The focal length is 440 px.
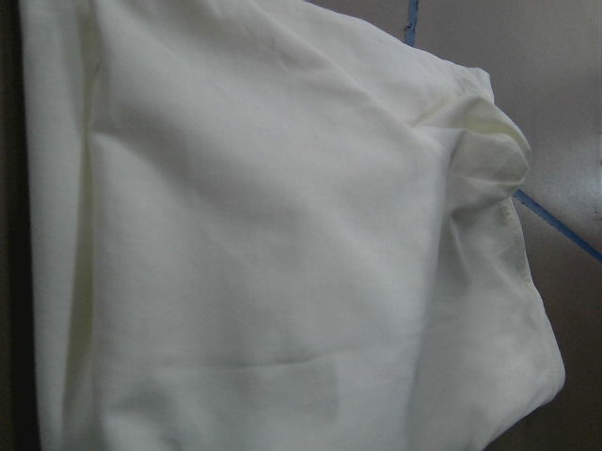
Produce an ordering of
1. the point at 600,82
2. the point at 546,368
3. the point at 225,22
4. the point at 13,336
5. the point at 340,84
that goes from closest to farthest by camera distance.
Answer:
the point at 13,336, the point at 225,22, the point at 340,84, the point at 546,368, the point at 600,82

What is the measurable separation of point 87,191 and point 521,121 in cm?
38.8

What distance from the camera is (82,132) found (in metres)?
0.151

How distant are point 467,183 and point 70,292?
0.770 feet

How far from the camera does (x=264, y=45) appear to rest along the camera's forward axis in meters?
0.200

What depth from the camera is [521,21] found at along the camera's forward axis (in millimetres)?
433

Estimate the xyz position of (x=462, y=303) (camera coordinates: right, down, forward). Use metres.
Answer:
(0.109, 0.051, 0.297)

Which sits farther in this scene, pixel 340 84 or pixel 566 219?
pixel 566 219

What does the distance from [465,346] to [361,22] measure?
213 mm

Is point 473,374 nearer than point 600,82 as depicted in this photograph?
Yes

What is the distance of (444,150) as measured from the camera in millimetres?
272

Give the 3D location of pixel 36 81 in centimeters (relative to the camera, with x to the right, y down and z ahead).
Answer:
(-8.8, -4.9, 14.5)

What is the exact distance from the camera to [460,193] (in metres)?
0.284

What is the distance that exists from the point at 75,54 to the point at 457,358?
26.7cm

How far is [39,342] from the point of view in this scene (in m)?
0.135

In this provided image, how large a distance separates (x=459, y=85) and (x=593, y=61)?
0.388 meters

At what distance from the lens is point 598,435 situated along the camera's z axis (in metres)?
0.445

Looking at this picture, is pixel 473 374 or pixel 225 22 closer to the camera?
pixel 225 22

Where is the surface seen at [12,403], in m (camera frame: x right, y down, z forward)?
(-0.088, 0.053, 0.132)

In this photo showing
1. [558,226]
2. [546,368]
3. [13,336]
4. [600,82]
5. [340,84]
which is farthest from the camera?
[600,82]

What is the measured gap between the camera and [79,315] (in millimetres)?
143

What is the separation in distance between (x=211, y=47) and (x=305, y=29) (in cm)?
5.9

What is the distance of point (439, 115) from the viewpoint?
11.03 inches
